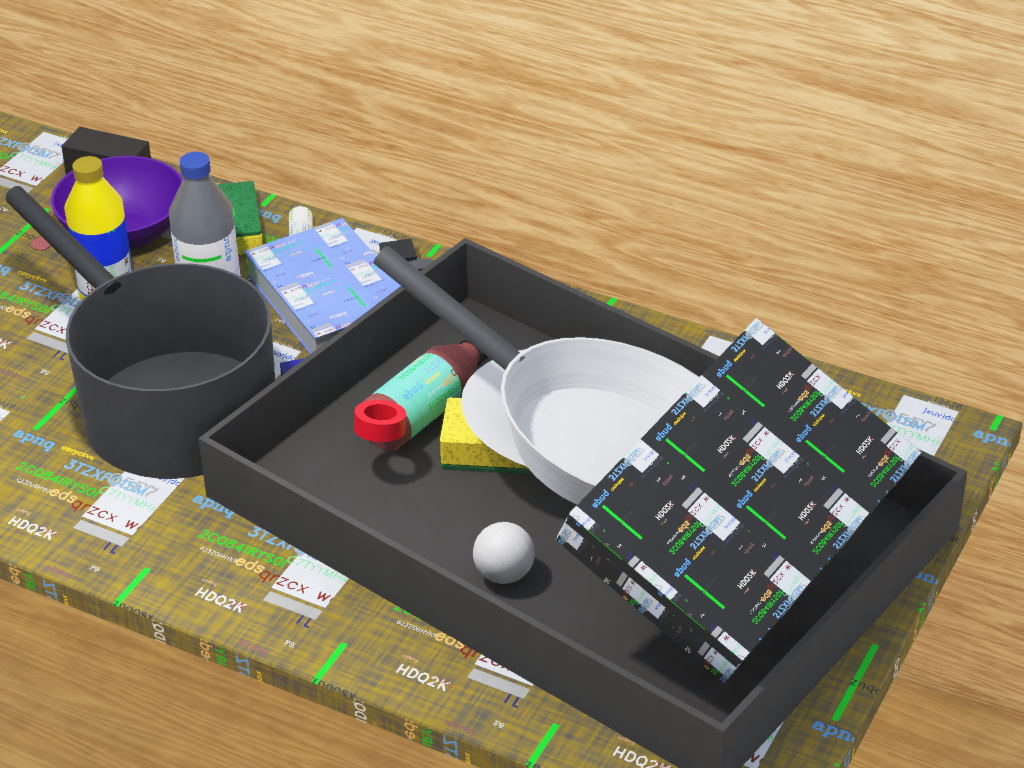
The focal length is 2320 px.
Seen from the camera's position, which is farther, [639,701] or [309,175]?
[309,175]

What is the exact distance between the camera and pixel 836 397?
207.7 cm

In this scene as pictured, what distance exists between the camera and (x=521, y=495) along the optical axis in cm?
223.2

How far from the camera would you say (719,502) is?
2000 mm

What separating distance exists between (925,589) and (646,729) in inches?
12.87

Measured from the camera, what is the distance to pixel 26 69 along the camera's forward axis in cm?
324.0

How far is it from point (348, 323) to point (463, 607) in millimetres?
444

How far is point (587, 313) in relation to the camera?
235.9cm

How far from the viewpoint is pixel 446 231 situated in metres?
3.039

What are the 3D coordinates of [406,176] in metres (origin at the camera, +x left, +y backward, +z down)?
(0.137, -3.014, -0.270)

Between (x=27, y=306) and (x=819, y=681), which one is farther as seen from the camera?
(x=27, y=306)

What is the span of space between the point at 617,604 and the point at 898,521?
0.953ft

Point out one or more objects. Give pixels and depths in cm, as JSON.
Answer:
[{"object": "ball", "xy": [503, 552], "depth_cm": 210.4}]

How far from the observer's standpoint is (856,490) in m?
2.034

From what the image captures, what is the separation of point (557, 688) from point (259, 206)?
0.811 meters

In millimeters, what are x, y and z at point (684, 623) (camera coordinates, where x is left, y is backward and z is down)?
(-146, -1957, 202)

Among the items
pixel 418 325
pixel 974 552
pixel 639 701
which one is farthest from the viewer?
pixel 974 552

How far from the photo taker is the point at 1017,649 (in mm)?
2998
